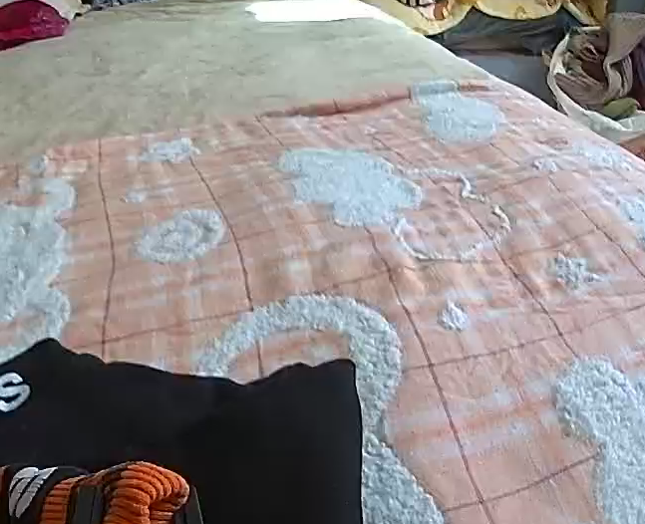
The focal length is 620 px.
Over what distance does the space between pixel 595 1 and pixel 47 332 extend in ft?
5.629

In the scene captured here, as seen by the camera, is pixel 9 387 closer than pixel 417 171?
Yes

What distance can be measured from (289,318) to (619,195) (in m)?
0.287

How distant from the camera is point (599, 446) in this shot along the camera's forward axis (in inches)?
9.32

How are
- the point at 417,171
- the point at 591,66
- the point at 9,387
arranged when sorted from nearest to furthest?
the point at 9,387
the point at 417,171
the point at 591,66

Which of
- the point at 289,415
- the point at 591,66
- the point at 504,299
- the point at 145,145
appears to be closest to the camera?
the point at 289,415

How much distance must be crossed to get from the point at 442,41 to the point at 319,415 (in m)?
1.426

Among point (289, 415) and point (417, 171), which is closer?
point (289, 415)

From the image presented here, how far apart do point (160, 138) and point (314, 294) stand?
0.321m

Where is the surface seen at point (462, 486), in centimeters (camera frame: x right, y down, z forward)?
(5.8, 8.3, 22.4)

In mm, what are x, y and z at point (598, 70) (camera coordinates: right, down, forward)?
(671, -454, 1290)

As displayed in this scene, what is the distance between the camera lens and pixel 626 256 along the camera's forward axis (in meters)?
0.360

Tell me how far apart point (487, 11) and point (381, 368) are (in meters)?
1.422

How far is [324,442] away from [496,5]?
4.981 feet

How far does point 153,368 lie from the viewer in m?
0.269

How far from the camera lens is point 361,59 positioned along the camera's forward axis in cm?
77.3

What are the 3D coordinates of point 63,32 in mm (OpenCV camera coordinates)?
(-557, -552, 1261)

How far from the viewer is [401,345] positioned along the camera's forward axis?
296 millimetres

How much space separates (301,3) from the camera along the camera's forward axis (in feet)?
3.811

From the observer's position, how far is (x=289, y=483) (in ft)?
0.668

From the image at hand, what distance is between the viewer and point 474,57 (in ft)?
4.935

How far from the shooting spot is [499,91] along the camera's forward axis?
0.657 metres
